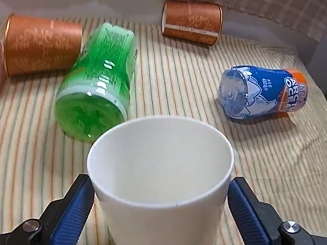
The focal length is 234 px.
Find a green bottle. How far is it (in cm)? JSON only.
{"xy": [98, 84], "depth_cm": 17.9}
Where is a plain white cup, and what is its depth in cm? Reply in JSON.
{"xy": [162, 221], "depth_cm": 8.7}
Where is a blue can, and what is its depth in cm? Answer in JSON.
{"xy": [265, 92], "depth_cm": 24.9}
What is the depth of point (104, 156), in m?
0.120
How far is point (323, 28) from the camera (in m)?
0.406
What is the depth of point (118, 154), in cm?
12.7
